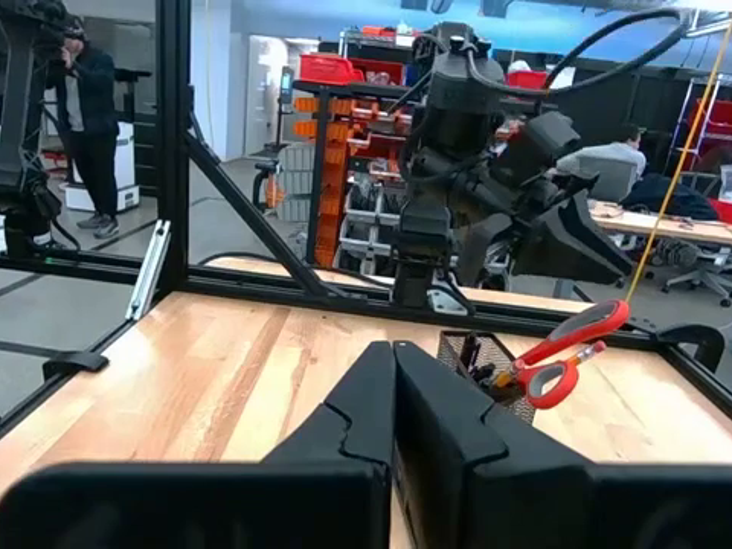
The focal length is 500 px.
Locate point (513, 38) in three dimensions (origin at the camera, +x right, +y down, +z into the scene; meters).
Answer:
(1.319, -2.127, 4.520)

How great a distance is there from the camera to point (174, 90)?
0.634 meters

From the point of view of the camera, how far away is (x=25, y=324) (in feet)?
7.175

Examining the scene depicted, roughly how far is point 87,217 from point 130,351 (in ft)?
11.690

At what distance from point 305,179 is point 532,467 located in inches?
104.65

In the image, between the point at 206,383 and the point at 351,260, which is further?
the point at 351,260

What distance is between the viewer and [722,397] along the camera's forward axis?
0.606 metres

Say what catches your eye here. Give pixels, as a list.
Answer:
- organizer [491, 366]

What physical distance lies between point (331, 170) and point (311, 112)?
0.323 metres

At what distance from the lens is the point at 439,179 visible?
44.7 centimetres

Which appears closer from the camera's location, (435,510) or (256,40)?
(435,510)

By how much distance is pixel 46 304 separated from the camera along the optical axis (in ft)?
7.864

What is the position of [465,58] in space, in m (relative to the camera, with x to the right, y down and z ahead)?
(0.084, -0.183, 0.422)

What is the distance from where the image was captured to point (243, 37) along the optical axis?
444.8 cm

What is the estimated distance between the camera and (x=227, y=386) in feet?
1.680

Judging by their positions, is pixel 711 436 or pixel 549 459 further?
pixel 711 436

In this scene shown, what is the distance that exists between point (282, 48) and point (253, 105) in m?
0.584

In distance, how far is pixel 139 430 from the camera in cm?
42.7
